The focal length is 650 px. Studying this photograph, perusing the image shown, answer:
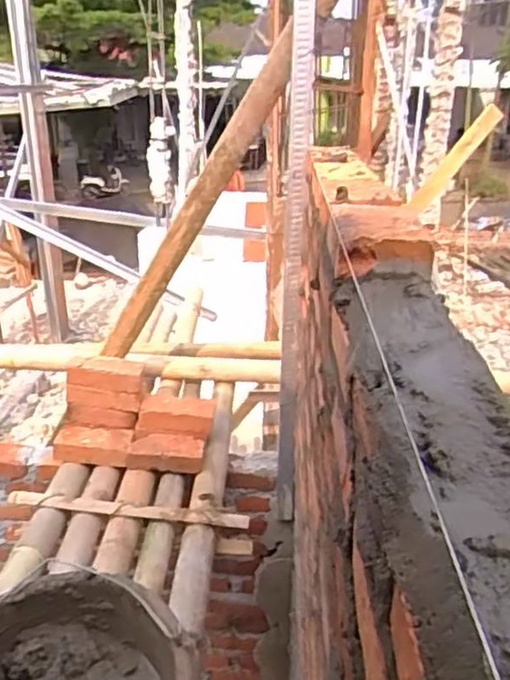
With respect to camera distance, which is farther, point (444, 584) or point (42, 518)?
point (42, 518)

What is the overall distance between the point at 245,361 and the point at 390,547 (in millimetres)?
1401

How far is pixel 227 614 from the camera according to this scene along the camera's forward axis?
5.405 feet

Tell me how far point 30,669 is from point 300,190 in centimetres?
87.0

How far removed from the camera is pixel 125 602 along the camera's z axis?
784mm

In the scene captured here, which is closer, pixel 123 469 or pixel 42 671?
pixel 42 671

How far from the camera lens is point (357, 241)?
0.56 meters

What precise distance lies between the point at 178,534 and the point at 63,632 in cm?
43.3

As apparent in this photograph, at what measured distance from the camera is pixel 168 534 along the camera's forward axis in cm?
116.2

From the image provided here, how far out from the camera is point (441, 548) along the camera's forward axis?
0.792ft

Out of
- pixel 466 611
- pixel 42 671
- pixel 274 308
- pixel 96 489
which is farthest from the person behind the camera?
pixel 274 308

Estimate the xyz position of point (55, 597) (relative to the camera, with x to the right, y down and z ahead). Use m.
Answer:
(-0.246, 0.318, 0.791)

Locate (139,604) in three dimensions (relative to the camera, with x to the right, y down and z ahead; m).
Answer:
(-0.139, 0.318, 0.772)

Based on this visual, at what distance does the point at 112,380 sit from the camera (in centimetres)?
139.2

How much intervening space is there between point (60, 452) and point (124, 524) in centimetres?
26.3

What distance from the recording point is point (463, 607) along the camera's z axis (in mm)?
209

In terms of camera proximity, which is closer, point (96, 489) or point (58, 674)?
point (58, 674)

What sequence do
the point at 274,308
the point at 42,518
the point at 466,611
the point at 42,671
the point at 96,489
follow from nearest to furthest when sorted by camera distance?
the point at 466,611 → the point at 42,671 → the point at 42,518 → the point at 96,489 → the point at 274,308

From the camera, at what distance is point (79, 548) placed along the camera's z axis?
1.14m

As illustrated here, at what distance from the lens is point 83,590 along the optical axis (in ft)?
2.61

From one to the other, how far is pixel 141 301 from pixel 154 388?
38.1 cm

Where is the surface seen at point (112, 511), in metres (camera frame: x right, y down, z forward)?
(-0.267, 0.321, 1.204)
